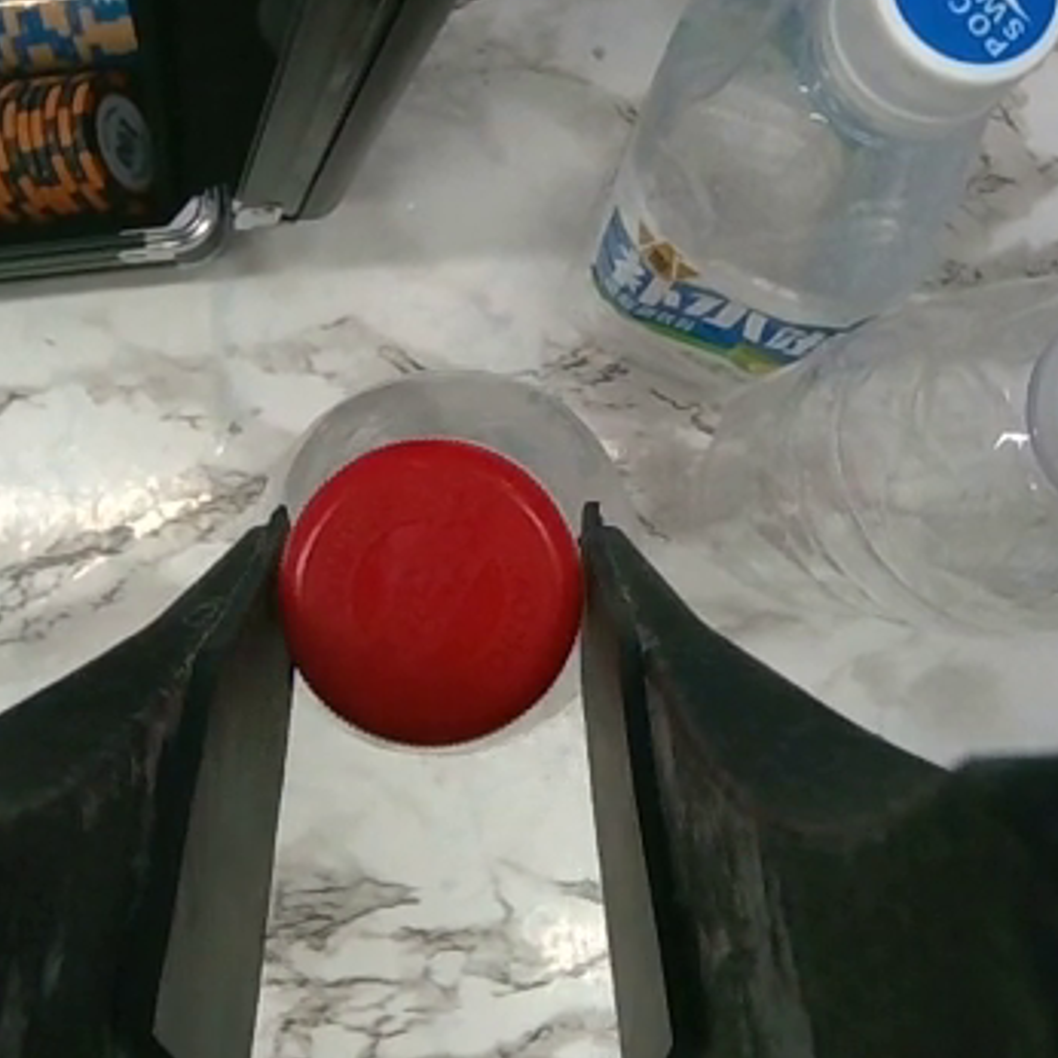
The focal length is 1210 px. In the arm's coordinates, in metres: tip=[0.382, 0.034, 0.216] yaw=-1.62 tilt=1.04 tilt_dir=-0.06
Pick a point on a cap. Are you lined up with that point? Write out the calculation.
Cap: at (429, 582)
Spot straight below the gripper: (439, 556)
Error right in the image: about 0.000 m
Error up in the image: about -0.003 m
Image right, in the arm's axes = (cos(yaw), sin(yaw)) = (cos(-1.62), sin(-1.62)) = (-0.049, -0.999)
Image up, in the arm's axes = (-sin(yaw), cos(yaw)) = (0.999, -0.049)
Move = error right * image right + error up * image up = 0.000 * (-0.049, -0.999) + (-0.003) * (0.999, -0.049) = (-0.003, 0.000) m
New position = tip + move = (0.382, 0.034) + (-0.003, 0.000) = (0.379, 0.034) m
Length of the move = sqrt((-0.003)^2 + 0.000^2) = 0.003 m
Lined up (within 0.02 m)? 0.003 < 0.02, so yes
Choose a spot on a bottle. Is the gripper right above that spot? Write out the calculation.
Bottle: at (836, 71)
Spot straight below the gripper: (439, 556)
Error right in the image: about 0.059 m
Error up in the image: about 0.073 m
Image right, in the arm's axes = (cos(yaw), sin(yaw)) = (cos(-1.62), sin(-1.62)) = (-0.049, -0.999)
Image up, in the arm's axes = (-sin(yaw), cos(yaw)) = (0.999, -0.049)
Move = error right * image right + error up * image up = 0.059 * (-0.049, -0.999) + 0.073 * (0.999, -0.049) = (0.070, -0.063) m
New position = tip + move = (0.382, 0.034) + (0.070, -0.063) = (0.452, -0.029) m
Length of the move = sqrt(0.070^2 + (-0.063)^2) = 0.094 m
Lined up (within 0.02 m)? 0.094 >= 0.02, so no
